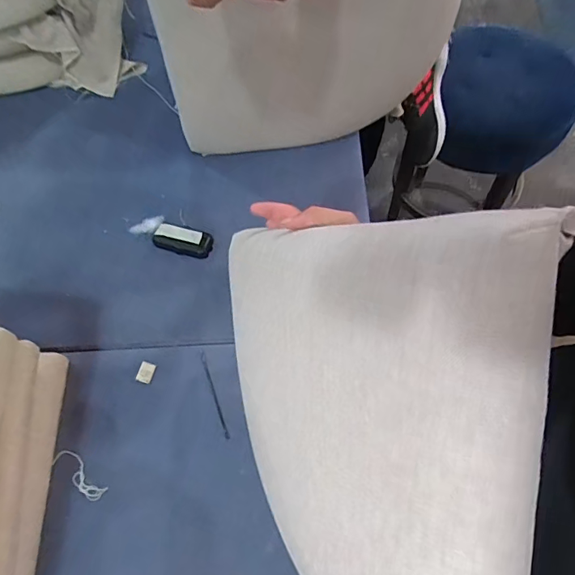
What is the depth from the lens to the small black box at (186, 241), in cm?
81.9
